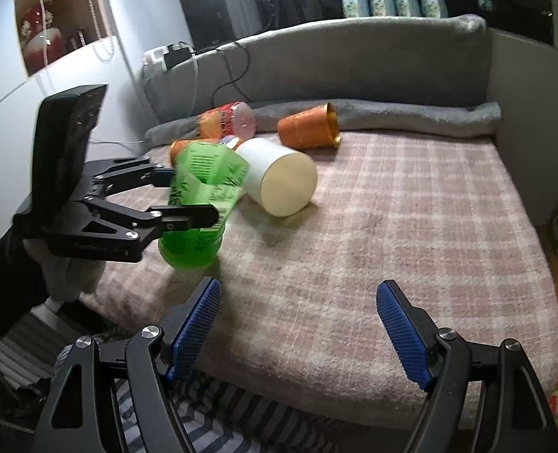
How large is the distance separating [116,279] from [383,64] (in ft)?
1.70

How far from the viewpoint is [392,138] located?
1.132ft

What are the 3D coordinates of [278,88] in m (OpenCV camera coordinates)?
(-0.005, -0.271, 0.446)

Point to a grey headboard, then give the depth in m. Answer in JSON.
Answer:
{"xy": [356, 56], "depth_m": 0.340}

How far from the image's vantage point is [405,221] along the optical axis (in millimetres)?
227

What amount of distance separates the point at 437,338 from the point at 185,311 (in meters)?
0.09

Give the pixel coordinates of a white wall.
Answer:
(50,80)

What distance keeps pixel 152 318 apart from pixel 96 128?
1.905 ft

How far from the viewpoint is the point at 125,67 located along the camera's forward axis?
1.735 ft

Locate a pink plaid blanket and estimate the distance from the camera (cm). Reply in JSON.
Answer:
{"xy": [376, 219], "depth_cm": 23.9}

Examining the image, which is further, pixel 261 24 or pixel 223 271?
pixel 261 24

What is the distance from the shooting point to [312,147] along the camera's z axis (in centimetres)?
37.2

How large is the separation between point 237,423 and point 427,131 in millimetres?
478

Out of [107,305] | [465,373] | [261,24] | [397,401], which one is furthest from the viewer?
[261,24]

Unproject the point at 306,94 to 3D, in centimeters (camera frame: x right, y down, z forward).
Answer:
(4.9, -25.3, 43.3)

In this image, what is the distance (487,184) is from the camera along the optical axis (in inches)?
8.85

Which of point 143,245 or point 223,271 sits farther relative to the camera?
point 223,271

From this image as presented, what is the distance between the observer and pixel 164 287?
24.9 centimetres

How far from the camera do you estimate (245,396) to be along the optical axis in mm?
244

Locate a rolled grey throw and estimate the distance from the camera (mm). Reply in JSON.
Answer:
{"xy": [409, 115], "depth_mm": 321}

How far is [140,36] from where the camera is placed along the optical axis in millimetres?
519
